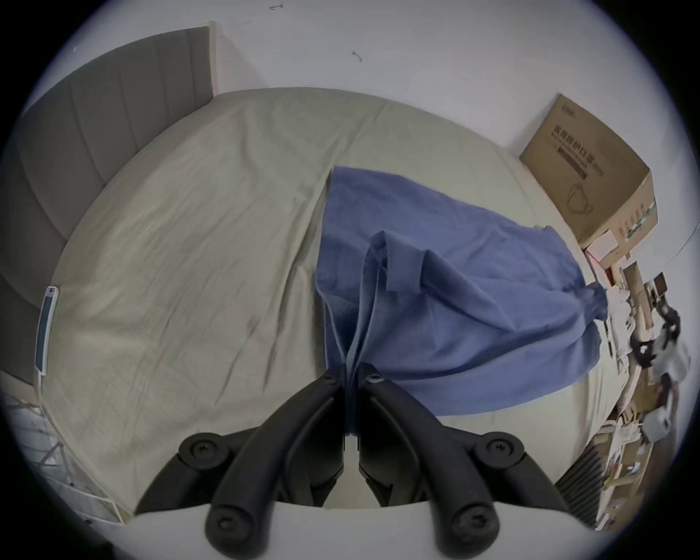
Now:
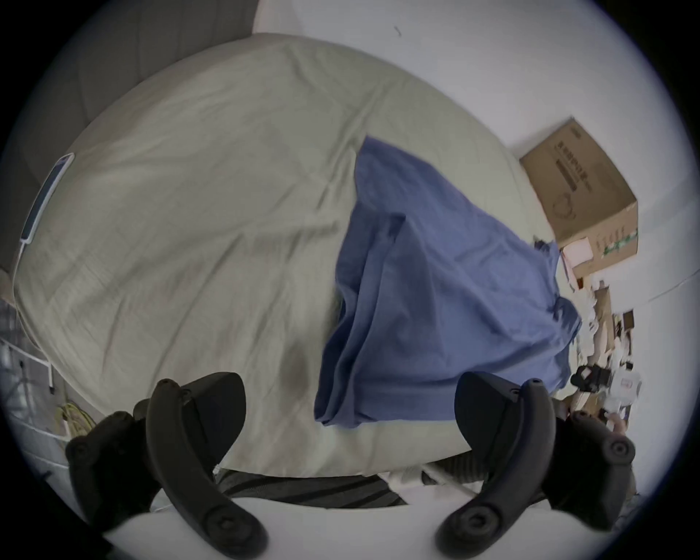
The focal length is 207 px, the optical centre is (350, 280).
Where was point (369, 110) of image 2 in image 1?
[319, 185]
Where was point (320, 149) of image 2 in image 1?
[251, 291]
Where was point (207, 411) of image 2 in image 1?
on the gripper
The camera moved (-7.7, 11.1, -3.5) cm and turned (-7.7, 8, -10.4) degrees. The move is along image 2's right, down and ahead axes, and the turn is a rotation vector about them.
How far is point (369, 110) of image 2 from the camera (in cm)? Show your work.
Same point in image 1: (319, 185)
Lens distortion: too large to triangulate
Depth by eye ≈ 26.2 cm
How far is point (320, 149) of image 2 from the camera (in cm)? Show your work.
Same point in image 1: (251, 291)
Lens distortion: too large to triangulate
Depth by eye ≈ 19.3 cm
